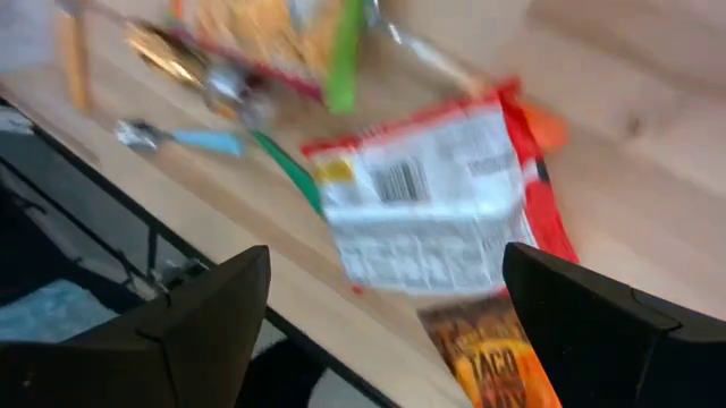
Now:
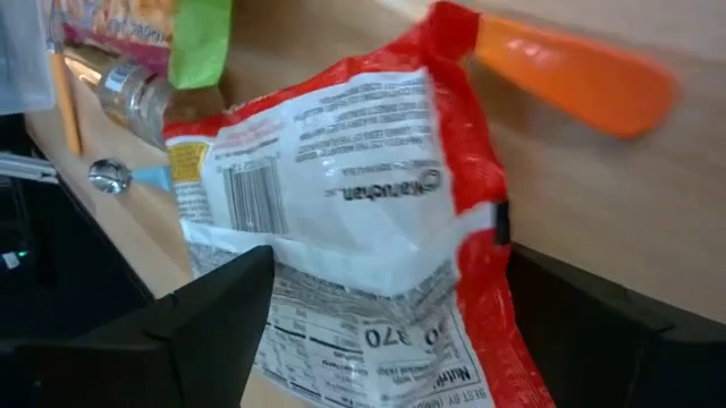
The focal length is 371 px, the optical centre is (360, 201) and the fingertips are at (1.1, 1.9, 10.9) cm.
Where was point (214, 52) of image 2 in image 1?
[348, 89]
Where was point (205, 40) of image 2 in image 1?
[343, 82]
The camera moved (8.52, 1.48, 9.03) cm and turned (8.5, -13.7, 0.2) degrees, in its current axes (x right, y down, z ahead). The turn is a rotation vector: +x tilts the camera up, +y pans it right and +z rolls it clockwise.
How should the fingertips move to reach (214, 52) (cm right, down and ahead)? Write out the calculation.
Match in image 1: (348, 89)
Lens distortion: small
Corrected for the turn = (348, 89) rotated by (-8.5, 13.7, -0.2) degrees = (437, 145)
Shift in x = 437 - 214 = 223 px
Pixels from centre = 437 - 360 = 77 px
Depth = (focal length × move right - pixels from centre × move ahead) / shift = (371 × 8.52 - 77 × 9.03) / 223 = (3160.92 - 695.31) / 223 = 2465.61 / 223 = 11.1 cm
Right of the camera = (x - centre x) × depth / focal length = (214 - 360) × 11.1 / 371 = -4.4 cm
Down from the camera = (y - centre y) × depth / focal length = (52 - 201) × 11.1 / 371 = -4.5 cm
Offset = (right, down, depth) - fingertips = (-4.4, -4.5, 11.1) - (1.1, 1.9, 10.9) = (-5.5, -6.4, 0.2) cm
Would the fingertips close on that exact spot? no
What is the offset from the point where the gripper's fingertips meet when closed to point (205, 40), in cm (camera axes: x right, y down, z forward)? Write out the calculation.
Match in image 1: (343, 82)
Lens distortion: small
Corrected for the turn = (343, 82) rotated by (-8.5, 13.7, -0.2) degrees = (431, 139)
Shift in x = 431 - 205 = 226 px
Pixels from centre = 431 - 360 = 71 px
Depth = (focal length × move right - pixels from centre × move ahead) / shift = (371 × 8.52 - 71 × 9.03) / 226 = (3160.92 - 641.13) / 226 = 2519.79 / 226 = 11.1 cm
Right of the camera = (x - centre x) × depth / focal length = (205 - 360) × 11.1 / 371 = -4.6 cm
Down from the camera = (y - centre y) × depth / focal length = (40 - 201) × 11.1 / 371 = -4.8 cm
Offset = (right, down, depth) - fingertips = (-4.6, -4.8, 11.1) - (1.1, 1.9, 10.9) = (-5.7, -6.7, 0.2) cm
Would the fingertips close on that exact spot? no
